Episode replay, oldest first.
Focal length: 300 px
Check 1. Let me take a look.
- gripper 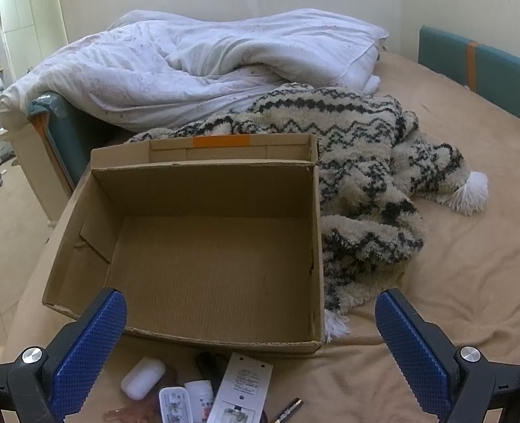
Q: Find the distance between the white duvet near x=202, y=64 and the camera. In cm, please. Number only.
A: 78.1
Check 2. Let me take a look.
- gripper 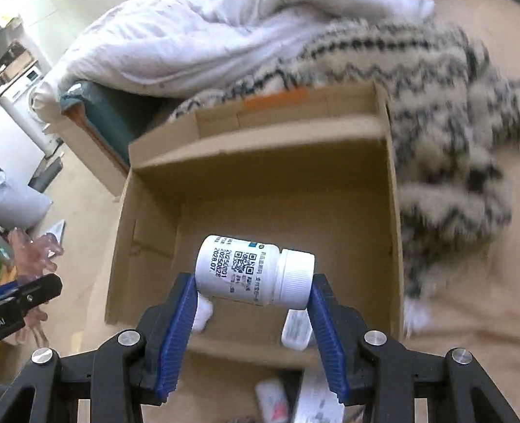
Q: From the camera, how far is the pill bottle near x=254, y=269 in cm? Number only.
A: 11.3
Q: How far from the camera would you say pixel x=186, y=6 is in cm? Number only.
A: 77.8
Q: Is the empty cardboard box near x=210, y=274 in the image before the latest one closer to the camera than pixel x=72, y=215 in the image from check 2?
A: yep
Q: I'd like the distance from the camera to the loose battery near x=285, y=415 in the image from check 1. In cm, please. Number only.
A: 23.5
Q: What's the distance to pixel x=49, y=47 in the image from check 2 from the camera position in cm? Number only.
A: 219.3
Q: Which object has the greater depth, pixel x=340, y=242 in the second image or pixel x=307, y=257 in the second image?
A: pixel x=340, y=242 in the second image
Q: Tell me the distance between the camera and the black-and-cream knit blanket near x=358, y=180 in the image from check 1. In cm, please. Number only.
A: 38.1
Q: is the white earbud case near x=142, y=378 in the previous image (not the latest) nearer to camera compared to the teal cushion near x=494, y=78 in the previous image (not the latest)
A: yep
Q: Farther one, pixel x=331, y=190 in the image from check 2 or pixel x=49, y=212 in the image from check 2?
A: pixel x=49, y=212 in the image from check 2
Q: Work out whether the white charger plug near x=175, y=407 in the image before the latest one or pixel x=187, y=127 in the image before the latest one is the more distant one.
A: pixel x=187, y=127 in the image before the latest one
